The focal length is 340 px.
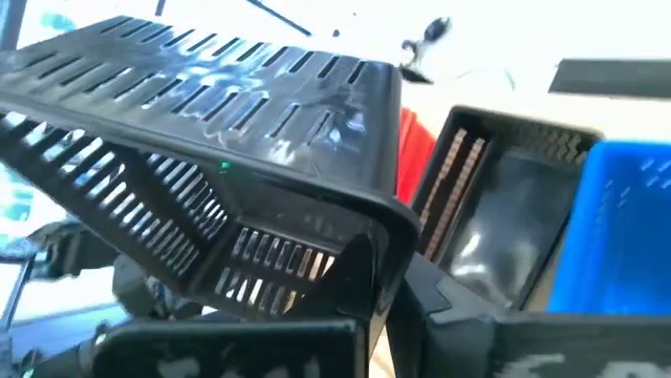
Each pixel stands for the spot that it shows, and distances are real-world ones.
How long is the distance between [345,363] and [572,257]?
0.660 ft

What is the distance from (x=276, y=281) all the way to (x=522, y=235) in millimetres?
203

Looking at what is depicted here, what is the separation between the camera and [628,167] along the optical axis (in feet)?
0.615

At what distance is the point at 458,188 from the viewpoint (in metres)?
0.309

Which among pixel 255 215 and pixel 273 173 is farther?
pixel 255 215

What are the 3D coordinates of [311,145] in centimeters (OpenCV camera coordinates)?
(-0.6, -0.9, 7.2)

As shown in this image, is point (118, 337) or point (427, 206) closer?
point (118, 337)

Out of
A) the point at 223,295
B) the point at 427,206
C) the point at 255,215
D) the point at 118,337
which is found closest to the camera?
the point at 118,337

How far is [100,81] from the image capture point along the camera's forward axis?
84 millimetres

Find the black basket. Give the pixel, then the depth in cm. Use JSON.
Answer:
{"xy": [493, 211], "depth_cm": 29.4}

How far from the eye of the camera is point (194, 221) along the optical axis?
176mm

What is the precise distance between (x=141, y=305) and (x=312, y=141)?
0.338 meters

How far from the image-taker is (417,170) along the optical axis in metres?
0.365

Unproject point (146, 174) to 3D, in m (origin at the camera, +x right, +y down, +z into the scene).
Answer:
(-0.086, -0.007, 0.149)

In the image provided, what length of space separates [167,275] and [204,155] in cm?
12.2

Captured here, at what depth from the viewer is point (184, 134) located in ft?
0.229

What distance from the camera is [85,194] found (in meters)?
0.127

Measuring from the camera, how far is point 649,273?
0.200 metres
